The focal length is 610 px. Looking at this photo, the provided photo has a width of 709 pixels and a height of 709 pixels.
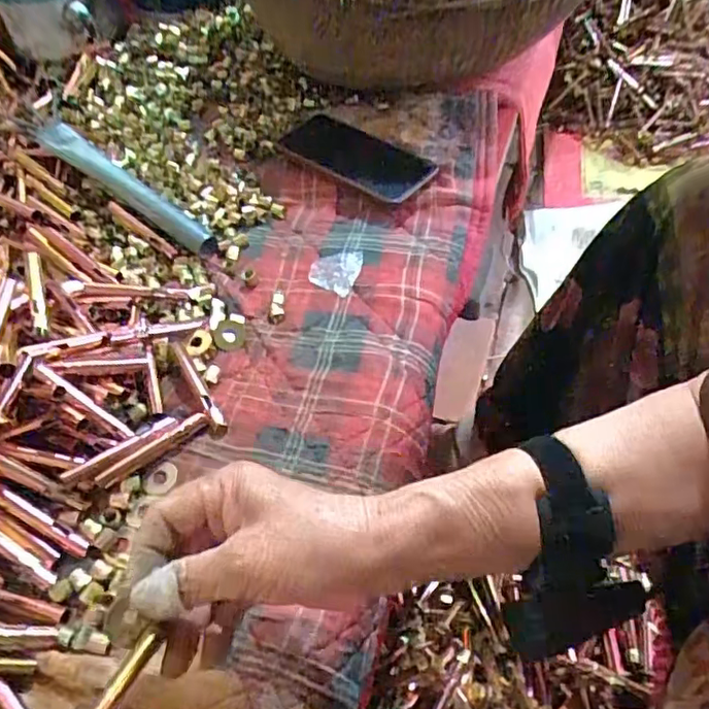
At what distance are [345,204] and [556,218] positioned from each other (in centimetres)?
82.8

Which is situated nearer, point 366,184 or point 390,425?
point 390,425

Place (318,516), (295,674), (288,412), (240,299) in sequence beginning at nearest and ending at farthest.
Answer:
1. (318,516)
2. (295,674)
3. (288,412)
4. (240,299)

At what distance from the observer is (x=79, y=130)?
617mm

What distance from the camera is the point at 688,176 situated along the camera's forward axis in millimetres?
406

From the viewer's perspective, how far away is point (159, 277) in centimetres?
54.8

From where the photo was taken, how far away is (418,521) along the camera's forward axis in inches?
11.39

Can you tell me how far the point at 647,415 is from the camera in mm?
333

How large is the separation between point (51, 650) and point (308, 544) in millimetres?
198

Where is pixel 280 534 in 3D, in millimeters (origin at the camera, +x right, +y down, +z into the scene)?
(-33, 81, 276)

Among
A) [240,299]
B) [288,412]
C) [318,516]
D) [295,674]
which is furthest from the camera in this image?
[240,299]

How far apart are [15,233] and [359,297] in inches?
12.86

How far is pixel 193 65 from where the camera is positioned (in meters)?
0.728

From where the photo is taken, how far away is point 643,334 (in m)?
0.446

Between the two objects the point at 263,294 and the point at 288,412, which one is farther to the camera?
the point at 263,294

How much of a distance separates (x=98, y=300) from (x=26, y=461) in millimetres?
140

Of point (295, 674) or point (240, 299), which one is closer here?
point (295, 674)

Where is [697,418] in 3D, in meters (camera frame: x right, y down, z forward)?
(0.177, 0.033, 0.318)

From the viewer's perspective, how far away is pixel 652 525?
12.22 inches

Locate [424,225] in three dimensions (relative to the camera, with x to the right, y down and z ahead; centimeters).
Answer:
(6.4, -12.0, 56.9)

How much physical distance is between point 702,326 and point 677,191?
3.62 inches

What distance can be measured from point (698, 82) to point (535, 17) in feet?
3.867

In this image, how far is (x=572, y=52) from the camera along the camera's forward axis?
5.363ft
